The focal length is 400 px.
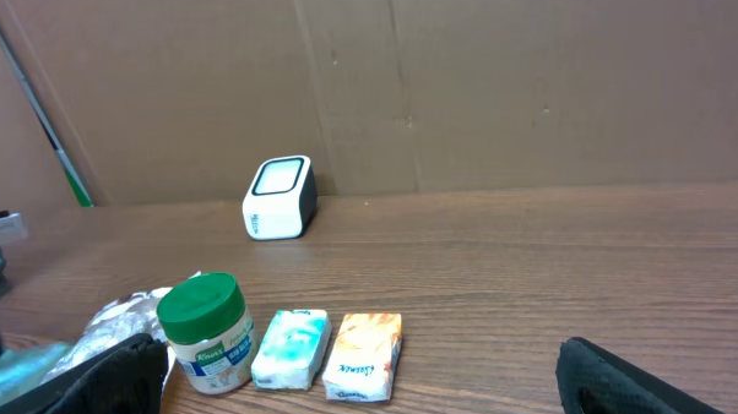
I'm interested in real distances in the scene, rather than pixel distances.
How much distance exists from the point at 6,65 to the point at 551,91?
113.8 cm

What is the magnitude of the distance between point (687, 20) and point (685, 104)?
0.096 metres

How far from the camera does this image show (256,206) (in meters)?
0.569

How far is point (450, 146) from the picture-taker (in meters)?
0.599

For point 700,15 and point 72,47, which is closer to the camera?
point 700,15

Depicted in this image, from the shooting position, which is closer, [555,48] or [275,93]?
[555,48]

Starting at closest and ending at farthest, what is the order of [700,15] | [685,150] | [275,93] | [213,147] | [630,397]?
[630,397] → [700,15] → [685,150] → [275,93] → [213,147]

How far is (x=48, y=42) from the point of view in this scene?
2.560 feet

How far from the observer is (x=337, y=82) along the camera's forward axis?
614 millimetres

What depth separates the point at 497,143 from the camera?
575mm

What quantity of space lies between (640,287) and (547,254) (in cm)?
9.1

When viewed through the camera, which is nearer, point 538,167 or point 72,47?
point 538,167

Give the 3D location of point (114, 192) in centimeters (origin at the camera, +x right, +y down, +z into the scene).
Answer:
(-59.1, -3.3, 92.0)

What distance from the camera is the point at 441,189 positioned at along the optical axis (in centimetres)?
63.5

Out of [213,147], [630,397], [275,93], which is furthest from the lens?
[213,147]

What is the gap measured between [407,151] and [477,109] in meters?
0.123

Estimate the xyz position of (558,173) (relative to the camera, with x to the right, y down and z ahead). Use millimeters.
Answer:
(269, -48, 564)

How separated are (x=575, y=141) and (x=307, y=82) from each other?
0.404m

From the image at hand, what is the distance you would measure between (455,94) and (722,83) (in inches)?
12.11

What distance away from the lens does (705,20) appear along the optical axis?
0.441 m

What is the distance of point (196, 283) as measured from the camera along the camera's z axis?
1.121ft

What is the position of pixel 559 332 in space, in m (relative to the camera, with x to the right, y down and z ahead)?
(0.158, 0.104, 0.326)

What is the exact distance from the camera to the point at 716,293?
33.1cm
